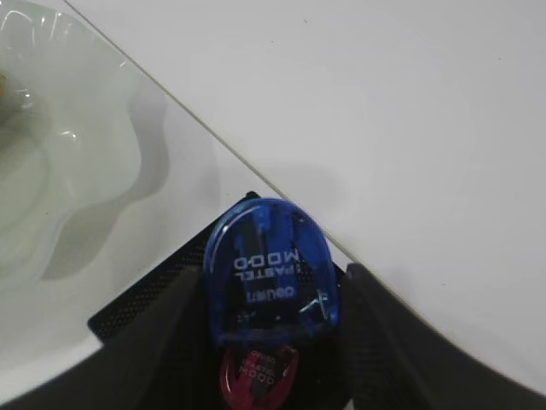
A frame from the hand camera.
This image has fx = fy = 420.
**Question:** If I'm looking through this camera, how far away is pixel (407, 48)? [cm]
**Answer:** 40.2 cm.

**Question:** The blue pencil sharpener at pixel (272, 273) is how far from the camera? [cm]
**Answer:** 11.4 cm.

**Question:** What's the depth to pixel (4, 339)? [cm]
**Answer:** 21.1 cm.

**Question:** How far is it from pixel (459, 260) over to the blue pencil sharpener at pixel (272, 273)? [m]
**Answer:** 0.207 m.

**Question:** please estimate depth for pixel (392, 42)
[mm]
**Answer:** 404 mm.

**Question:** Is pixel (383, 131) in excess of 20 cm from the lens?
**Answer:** Yep.

